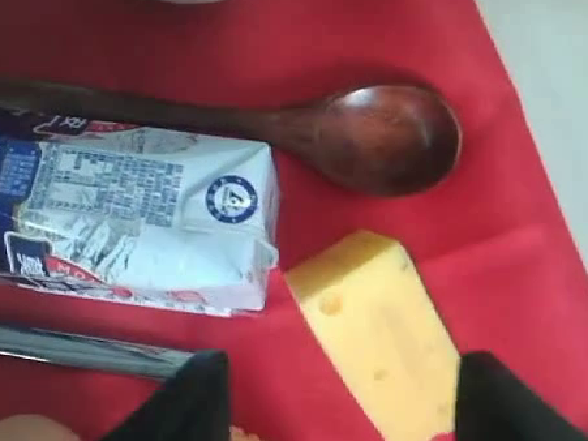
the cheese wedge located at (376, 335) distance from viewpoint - 18.5 centimeters.
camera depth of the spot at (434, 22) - 23.4 centimeters.
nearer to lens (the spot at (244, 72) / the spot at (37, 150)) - The spot at (37, 150).
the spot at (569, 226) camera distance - 22.3 centimeters.
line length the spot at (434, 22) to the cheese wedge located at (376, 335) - 12.0 centimeters.
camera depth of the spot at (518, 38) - 24.2 centimeters.
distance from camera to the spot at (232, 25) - 24.2 centimeters.
